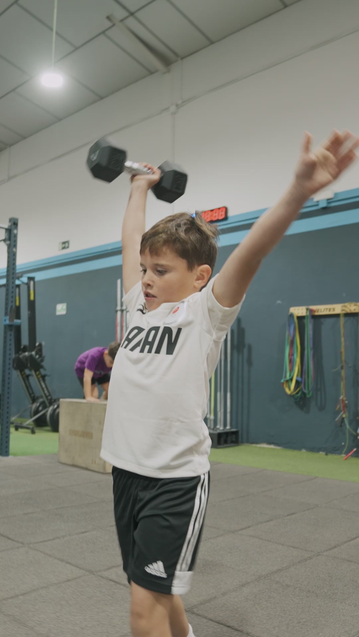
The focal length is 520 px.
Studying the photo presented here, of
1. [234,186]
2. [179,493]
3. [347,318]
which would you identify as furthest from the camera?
[234,186]

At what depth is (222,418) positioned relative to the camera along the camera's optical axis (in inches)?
212

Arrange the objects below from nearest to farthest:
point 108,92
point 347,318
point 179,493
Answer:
point 179,493 < point 347,318 < point 108,92

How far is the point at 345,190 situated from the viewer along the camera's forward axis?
4.87 meters

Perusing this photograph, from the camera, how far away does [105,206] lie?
7055mm

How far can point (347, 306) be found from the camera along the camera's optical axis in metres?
4.73

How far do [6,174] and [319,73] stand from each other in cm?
562

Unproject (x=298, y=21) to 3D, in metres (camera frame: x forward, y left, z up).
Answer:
(5.29, -1.20, 3.03)

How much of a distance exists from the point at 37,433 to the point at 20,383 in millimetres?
2155

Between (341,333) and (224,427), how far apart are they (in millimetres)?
1605

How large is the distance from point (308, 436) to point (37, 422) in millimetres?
3443

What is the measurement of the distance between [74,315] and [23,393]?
165 centimetres

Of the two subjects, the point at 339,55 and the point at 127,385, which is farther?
the point at 339,55

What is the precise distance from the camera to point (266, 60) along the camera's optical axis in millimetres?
5508

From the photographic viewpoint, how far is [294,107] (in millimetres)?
5262

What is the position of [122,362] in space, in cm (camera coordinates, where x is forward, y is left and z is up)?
(118, 13, -10)

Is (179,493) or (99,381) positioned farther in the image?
(99,381)

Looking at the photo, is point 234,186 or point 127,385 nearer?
point 127,385

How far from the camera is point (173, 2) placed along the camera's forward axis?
17.6 feet

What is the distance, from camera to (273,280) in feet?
17.5

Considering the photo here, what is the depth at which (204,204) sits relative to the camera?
19.7 feet

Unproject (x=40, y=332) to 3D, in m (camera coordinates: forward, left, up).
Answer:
(7.92, 2.11, -0.22)

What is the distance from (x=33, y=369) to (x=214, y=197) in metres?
2.96
